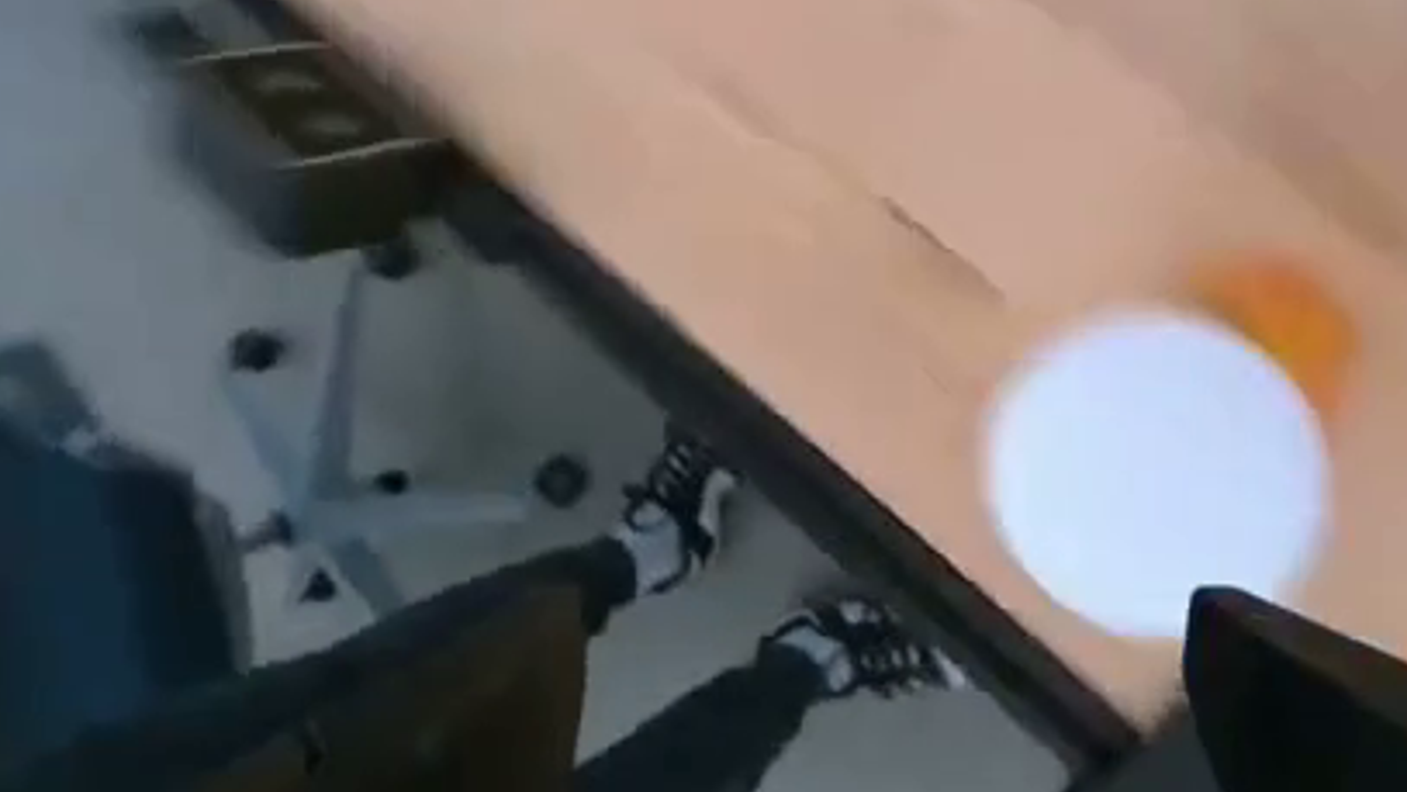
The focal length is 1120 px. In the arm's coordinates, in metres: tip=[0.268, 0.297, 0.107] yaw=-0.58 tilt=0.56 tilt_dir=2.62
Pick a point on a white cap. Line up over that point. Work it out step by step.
White cap: at (1159, 468)
Spot straight below the gripper: (1075, 452)
Offset right in the image ≈ 0.011 m
Offset up in the image ≈ 0.000 m
Image right, in the arm's axes = (cos(yaw), sin(yaw)) = (cos(-0.58), sin(-0.58)) = (0.836, -0.548)
Image up, in the arm's axes = (-sin(yaw), cos(yaw)) = (0.548, 0.836)
Move = offset right × image right + offset up × image up = 0.011 × (0.836, -0.548) + 0.000 × (0.548, 0.836) = (0.009, -0.006) m
Target = tip + move = (0.268, 0.297) + (0.009, -0.006) = (0.277, 0.291) m
Distance to move = √(0.009² + (-0.006)²) = 0.011 m
Already lined up (within 0.02 m)? 0.011 < 0.02, so yes
